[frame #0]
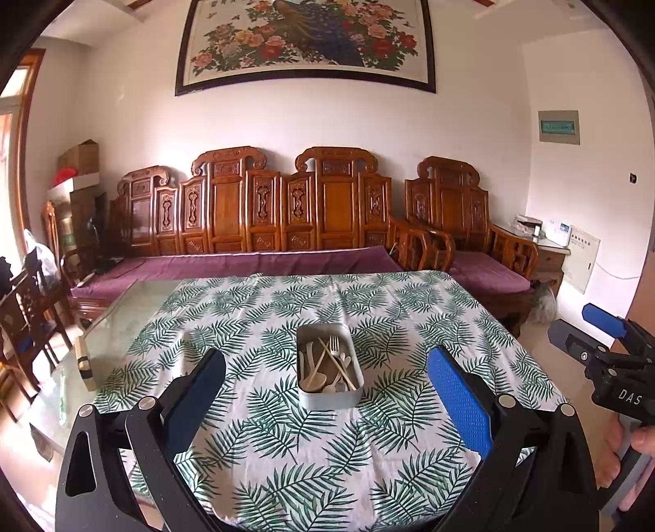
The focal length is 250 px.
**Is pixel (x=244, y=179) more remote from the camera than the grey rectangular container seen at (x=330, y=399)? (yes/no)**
Yes

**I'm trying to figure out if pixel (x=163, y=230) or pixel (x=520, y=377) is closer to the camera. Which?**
Pixel (x=520, y=377)

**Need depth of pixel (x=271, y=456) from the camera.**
~0.33 m

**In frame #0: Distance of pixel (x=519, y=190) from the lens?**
~1.59 m

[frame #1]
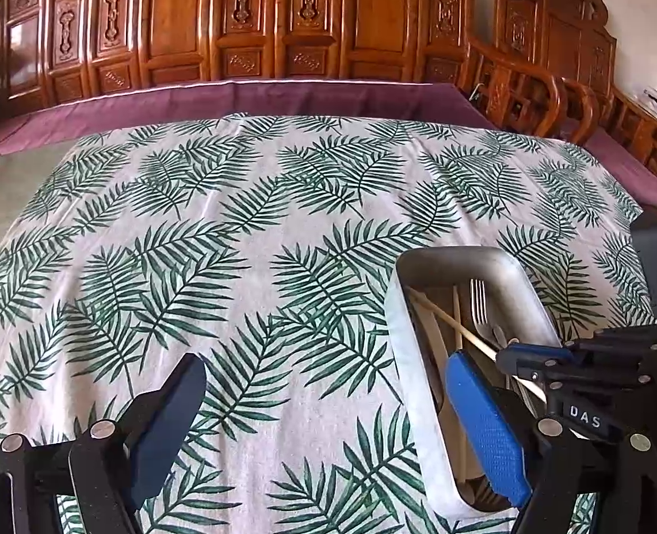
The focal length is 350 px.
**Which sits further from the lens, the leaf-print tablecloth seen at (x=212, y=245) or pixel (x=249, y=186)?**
Pixel (x=249, y=186)

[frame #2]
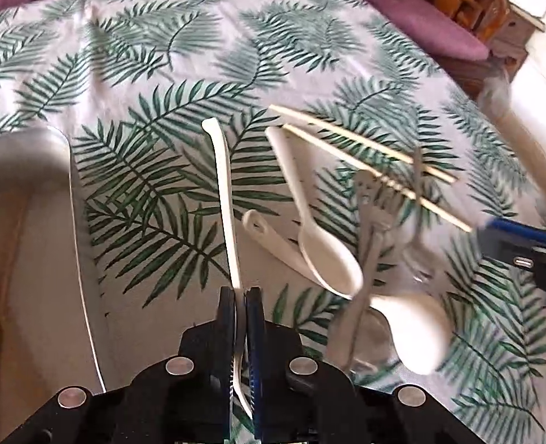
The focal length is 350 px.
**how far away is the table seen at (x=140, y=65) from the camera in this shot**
~0.30 m

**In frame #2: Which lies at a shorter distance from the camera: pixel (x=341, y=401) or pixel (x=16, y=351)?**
Pixel (x=341, y=401)

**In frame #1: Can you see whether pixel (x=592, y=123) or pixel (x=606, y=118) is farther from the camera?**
Pixel (x=606, y=118)

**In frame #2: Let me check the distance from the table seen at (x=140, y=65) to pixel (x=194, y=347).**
~0.31 m

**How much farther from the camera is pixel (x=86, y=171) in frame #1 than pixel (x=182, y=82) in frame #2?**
0.14 m

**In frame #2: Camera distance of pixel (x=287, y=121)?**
~0.30 m

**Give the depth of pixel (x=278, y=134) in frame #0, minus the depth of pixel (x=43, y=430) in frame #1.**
1.19 m

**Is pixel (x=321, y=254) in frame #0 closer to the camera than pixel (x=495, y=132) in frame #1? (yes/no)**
No

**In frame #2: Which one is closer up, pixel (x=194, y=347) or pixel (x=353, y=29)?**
Pixel (x=194, y=347)

